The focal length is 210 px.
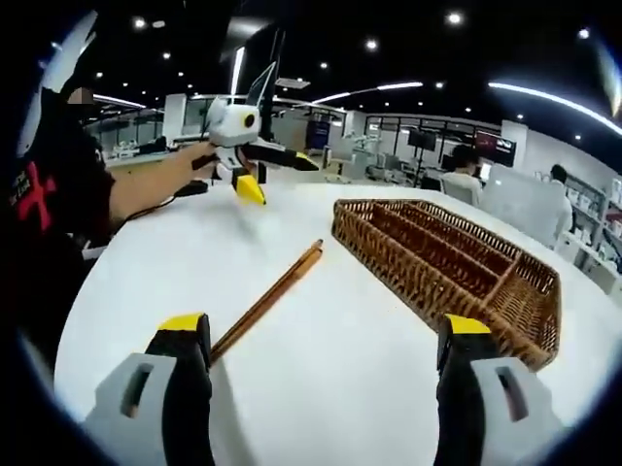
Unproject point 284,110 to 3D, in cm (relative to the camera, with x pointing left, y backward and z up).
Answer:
(106.3, -515.0, 333.4)

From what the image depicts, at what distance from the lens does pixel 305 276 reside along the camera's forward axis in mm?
223

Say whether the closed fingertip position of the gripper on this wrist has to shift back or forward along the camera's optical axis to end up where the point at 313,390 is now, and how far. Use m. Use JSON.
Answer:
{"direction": "back", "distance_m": 0.020}

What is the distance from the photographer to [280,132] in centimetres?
518.5

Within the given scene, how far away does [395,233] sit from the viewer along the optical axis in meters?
0.31

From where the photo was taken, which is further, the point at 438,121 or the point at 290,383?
the point at 438,121

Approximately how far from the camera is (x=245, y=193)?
9.31 inches

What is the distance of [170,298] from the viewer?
0.494 feet

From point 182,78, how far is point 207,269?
19.219ft

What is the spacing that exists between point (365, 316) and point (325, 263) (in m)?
0.09

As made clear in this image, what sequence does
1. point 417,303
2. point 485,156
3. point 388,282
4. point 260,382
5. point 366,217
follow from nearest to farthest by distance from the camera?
point 260,382
point 417,303
point 388,282
point 366,217
point 485,156

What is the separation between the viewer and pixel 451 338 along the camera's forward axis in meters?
0.07

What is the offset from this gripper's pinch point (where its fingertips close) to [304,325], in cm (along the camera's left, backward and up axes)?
(2.6, -3.5, -3.0)

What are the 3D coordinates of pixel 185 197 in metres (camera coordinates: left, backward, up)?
(0.321, -0.405, 0.069)

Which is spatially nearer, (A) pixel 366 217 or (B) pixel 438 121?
(A) pixel 366 217

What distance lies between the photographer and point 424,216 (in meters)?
0.35

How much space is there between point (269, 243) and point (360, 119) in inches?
241.10

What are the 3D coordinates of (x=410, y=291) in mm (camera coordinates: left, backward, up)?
(-89, -186, -65)

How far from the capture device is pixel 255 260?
235 millimetres

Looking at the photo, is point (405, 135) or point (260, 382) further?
point (405, 135)

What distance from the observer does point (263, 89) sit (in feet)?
1.65

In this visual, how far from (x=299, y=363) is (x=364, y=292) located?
0.346ft

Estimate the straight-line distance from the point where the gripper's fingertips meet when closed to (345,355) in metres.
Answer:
0.05

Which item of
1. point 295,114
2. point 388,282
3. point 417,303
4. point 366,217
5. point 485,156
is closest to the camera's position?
point 417,303

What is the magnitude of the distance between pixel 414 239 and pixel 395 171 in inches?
211.33

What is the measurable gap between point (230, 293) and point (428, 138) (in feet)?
14.02

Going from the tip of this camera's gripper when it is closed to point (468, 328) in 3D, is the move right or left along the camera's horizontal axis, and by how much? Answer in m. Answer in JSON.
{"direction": "right", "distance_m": 0.063}
